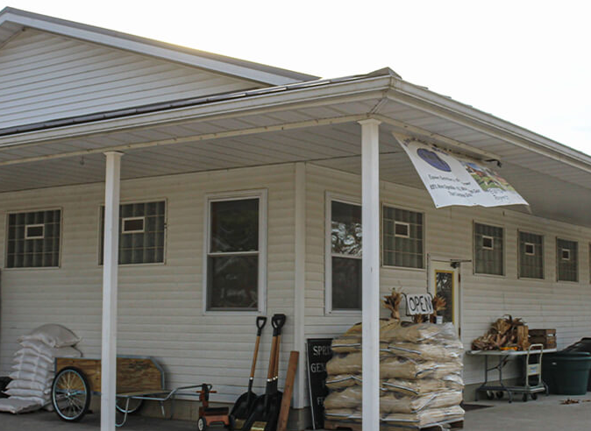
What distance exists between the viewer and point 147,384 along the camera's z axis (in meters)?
11.3

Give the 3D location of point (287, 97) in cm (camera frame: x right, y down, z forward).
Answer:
(-7, -98, 751)

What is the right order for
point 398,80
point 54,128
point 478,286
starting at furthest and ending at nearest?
point 478,286 > point 54,128 > point 398,80

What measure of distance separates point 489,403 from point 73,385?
6.32 metres

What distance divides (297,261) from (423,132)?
284 cm

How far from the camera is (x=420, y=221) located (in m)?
13.2

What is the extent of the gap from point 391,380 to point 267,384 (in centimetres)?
141

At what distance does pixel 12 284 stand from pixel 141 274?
269 cm

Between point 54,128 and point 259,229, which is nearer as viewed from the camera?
point 54,128

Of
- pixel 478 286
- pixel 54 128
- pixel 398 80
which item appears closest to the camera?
pixel 398 80

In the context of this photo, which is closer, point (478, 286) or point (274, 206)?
point (274, 206)

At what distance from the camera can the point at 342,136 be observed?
9.11 m

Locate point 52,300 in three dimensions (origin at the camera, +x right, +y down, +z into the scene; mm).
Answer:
(-3510, 1232, 13058)

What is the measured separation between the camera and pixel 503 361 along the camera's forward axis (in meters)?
15.0

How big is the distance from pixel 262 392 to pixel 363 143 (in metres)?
4.25

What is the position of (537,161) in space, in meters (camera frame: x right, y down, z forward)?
(2.69, -0.60, 10.09)

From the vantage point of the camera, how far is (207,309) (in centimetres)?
1140

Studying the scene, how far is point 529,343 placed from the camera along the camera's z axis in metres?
14.7

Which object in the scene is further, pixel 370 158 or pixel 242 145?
pixel 242 145

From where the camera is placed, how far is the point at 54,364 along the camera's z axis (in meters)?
12.2

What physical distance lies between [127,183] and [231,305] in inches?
94.8

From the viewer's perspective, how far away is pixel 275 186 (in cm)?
1095

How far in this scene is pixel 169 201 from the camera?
11.9 m
